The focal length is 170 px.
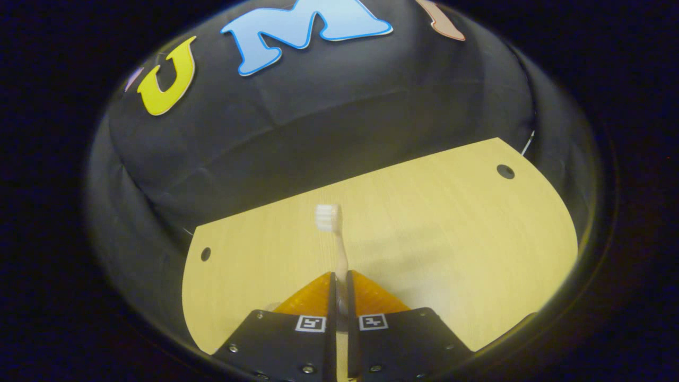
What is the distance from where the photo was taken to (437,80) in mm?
316

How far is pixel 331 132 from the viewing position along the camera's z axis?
0.42 m

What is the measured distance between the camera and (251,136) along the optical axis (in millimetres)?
404

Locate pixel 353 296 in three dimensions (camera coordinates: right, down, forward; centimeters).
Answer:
(0.9, 8.2, 10.1)

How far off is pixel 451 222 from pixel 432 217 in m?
0.04

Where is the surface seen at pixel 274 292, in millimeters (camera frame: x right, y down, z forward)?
(-125, 208, 256)

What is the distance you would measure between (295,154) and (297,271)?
35.0 centimetres

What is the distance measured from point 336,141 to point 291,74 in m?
0.25

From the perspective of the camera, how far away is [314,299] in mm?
96

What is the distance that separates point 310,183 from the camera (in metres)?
0.55

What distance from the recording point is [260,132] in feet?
1.32

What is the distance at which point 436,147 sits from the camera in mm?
475

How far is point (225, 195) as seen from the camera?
52.5cm

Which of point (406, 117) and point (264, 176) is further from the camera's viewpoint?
point (264, 176)

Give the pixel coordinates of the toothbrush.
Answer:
[339,249]

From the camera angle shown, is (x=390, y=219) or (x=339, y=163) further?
(x=339, y=163)

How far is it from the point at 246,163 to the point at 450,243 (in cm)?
56.5
